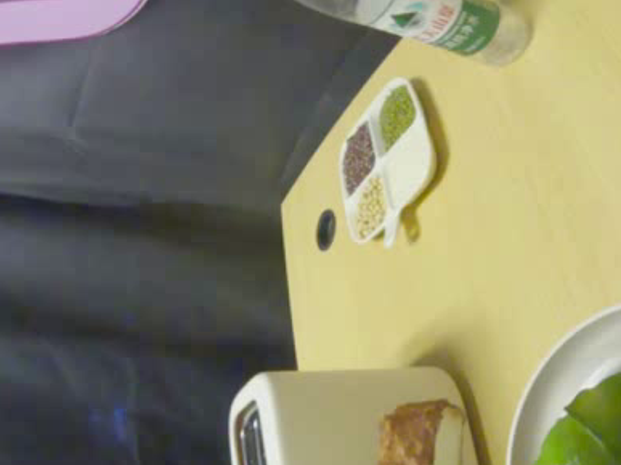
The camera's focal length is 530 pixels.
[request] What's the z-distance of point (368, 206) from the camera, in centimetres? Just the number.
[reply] 54.1
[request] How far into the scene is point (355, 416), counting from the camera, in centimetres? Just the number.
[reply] 31.3
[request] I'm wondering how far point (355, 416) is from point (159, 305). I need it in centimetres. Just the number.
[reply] 60.4
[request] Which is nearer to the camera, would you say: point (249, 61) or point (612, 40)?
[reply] point (612, 40)
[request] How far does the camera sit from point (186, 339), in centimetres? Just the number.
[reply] 83.8
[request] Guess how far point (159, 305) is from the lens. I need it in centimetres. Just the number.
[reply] 84.8
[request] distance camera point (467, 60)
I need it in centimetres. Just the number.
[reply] 46.6
